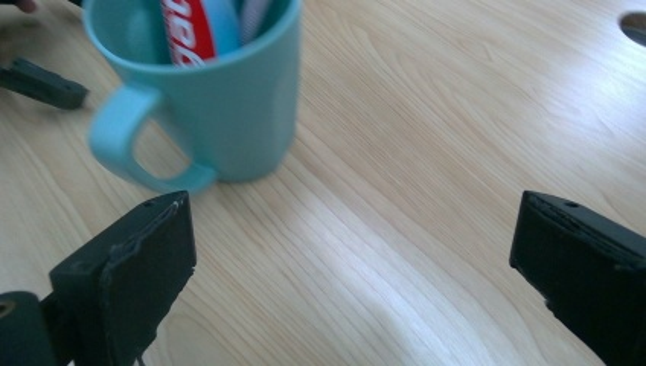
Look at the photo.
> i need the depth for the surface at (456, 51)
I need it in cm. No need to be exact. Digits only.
26
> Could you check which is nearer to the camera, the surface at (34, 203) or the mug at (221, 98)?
mug at (221, 98)
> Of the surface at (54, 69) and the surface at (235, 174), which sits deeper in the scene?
surface at (54, 69)
